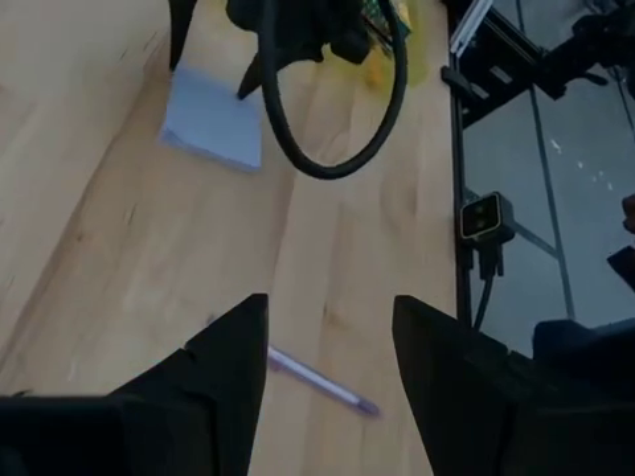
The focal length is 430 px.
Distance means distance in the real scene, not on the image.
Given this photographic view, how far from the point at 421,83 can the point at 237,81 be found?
281 mm

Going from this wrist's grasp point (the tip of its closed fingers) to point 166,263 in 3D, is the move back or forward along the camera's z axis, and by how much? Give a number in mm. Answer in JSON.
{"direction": "forward", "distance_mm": 165}

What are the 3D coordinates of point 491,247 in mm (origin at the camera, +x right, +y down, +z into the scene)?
(173, 10, 436)

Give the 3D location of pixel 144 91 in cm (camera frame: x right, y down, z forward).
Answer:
(-13.0, -11.0, 31.5)

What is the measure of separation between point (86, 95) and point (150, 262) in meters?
0.126

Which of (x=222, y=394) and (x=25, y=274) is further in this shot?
(x=25, y=274)

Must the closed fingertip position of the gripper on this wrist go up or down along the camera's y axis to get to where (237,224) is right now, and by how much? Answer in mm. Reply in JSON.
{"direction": "up", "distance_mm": 31}

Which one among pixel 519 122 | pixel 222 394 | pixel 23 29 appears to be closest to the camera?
pixel 222 394

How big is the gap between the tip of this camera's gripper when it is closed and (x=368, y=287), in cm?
26.3

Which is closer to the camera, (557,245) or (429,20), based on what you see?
(429,20)

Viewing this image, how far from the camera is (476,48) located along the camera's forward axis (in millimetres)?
761

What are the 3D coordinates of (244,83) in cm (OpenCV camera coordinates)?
(-6.0, -12.5, 34.7)

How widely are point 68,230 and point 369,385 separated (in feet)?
0.781

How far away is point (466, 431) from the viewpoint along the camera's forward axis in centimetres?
7.1

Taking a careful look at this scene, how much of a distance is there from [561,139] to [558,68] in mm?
2933

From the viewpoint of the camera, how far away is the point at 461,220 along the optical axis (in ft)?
1.533

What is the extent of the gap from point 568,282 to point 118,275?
277.0 centimetres

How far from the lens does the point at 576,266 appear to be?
104.62 inches

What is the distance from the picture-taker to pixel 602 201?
10.809 feet

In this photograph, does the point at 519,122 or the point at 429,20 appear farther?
the point at 519,122

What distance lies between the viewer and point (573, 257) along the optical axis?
2.682 metres

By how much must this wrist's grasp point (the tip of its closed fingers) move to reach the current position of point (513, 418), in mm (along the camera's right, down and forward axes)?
(22, 4, -51)

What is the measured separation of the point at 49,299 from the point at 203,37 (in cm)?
25.7

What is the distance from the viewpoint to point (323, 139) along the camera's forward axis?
1.341 feet

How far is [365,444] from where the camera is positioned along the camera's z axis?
31.0 centimetres

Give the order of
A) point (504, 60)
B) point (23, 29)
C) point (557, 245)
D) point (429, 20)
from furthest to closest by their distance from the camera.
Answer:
point (557, 245) > point (504, 60) > point (429, 20) > point (23, 29)

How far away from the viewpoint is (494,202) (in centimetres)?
44.3
